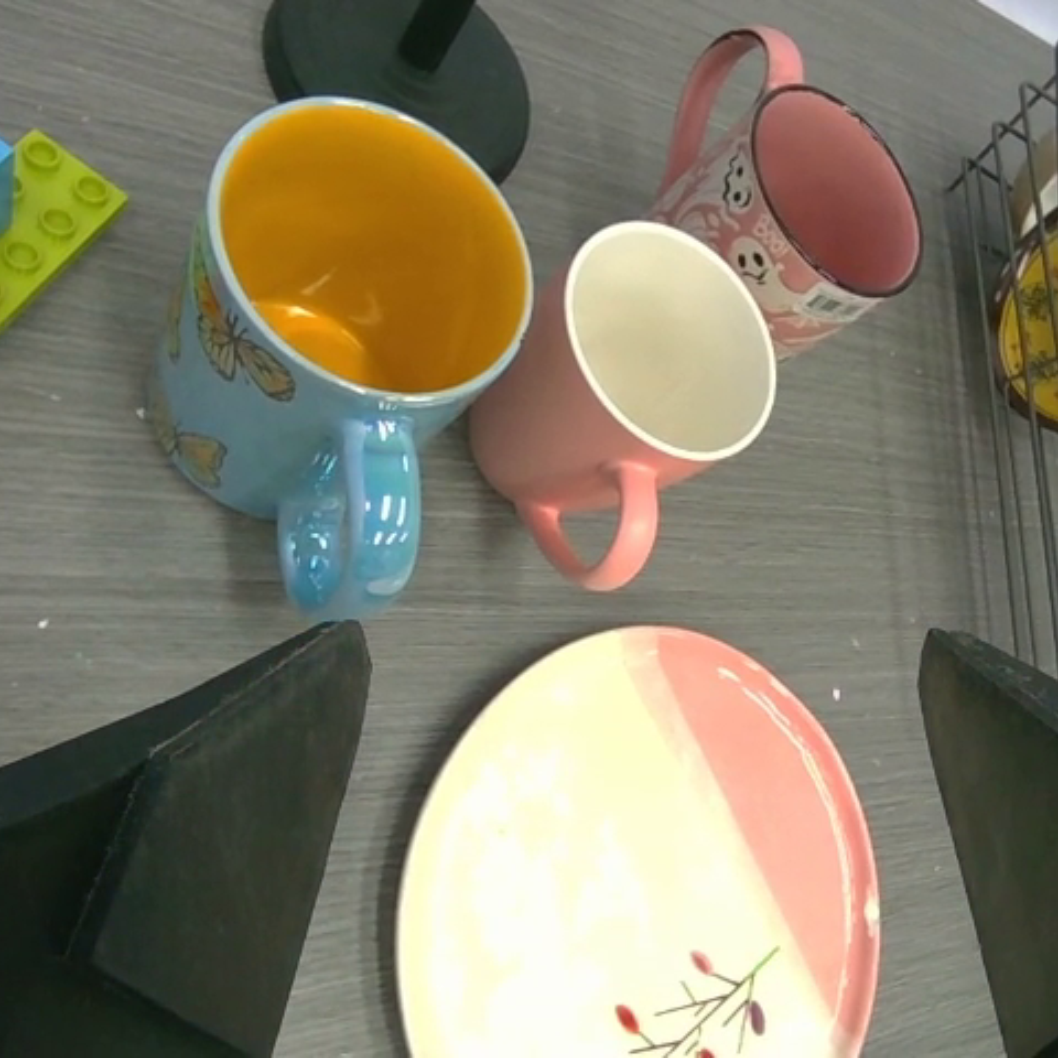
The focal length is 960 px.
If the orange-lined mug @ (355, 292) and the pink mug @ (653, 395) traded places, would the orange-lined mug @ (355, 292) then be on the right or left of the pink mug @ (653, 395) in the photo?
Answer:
right
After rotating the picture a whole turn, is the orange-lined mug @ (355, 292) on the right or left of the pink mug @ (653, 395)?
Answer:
left
